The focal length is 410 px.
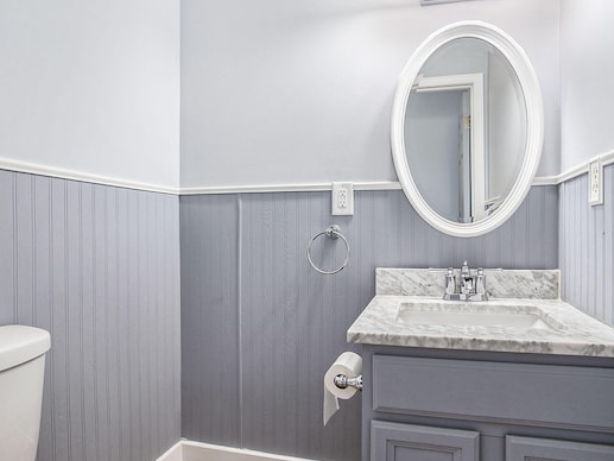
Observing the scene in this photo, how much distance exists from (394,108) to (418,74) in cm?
15

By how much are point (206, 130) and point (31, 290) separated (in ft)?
3.03

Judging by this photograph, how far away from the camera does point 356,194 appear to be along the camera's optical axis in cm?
162

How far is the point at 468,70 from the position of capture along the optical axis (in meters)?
1.50

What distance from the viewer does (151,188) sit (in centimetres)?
167

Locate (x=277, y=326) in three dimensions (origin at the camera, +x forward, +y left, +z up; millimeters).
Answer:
(1709, 120, -396)

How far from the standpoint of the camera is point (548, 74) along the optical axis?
56.6 inches

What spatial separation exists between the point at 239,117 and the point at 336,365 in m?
1.10

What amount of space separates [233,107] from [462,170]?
38.5 inches

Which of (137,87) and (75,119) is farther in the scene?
(137,87)

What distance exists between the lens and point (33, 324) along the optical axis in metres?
1.21

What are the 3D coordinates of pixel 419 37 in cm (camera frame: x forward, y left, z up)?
(155, -43, 73)

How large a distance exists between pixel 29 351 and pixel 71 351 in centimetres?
36

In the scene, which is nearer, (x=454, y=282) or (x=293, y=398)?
(x=454, y=282)

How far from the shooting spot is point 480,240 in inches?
58.4

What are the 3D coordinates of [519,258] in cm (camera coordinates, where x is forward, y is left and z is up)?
(145, -77, -10)

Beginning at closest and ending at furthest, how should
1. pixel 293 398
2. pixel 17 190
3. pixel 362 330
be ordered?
1. pixel 362 330
2. pixel 17 190
3. pixel 293 398

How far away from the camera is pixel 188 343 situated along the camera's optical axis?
6.03ft

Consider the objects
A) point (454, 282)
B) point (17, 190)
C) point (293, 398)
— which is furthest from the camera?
point (293, 398)

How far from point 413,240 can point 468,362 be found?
67 centimetres

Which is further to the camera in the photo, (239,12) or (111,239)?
(239,12)

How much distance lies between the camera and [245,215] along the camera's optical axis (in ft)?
5.77

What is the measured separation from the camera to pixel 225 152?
1796mm
